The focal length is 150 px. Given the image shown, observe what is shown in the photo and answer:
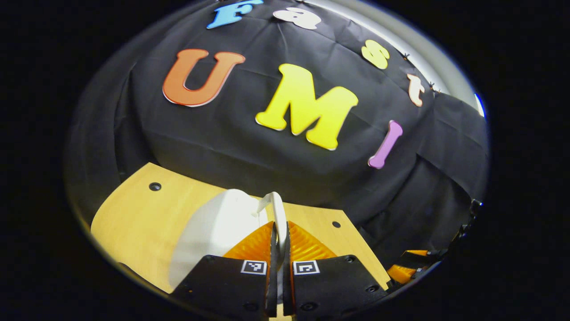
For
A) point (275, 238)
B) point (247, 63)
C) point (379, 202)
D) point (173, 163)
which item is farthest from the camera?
point (379, 202)

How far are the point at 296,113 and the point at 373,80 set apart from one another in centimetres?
44.5

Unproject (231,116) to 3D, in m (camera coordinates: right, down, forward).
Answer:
(-0.189, -0.193, 0.464)

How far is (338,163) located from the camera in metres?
0.61

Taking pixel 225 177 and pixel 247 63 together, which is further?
pixel 225 177

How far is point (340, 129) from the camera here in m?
0.54

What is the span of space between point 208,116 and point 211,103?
58 mm

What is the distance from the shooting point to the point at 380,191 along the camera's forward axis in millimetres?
775

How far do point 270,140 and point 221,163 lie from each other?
22.6cm

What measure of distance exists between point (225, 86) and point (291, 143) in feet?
1.17

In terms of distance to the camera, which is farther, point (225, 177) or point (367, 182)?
point (367, 182)

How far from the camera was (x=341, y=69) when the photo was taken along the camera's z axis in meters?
0.43

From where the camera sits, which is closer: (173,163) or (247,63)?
(247,63)

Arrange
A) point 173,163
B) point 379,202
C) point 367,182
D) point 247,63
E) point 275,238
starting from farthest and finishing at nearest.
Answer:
point 379,202, point 367,182, point 173,163, point 247,63, point 275,238

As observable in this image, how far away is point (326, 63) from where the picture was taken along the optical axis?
41.5 centimetres

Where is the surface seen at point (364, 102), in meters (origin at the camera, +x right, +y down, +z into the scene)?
(0.355, -0.309, 0.505)

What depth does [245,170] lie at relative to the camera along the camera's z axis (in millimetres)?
562

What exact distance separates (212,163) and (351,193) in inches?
28.31

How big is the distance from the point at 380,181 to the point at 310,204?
1.560 feet

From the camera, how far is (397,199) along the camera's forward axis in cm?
80.8

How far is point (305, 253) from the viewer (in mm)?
79

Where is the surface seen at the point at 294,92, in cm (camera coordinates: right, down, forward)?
(3.7, -29.2, 45.6)

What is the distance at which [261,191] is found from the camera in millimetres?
619
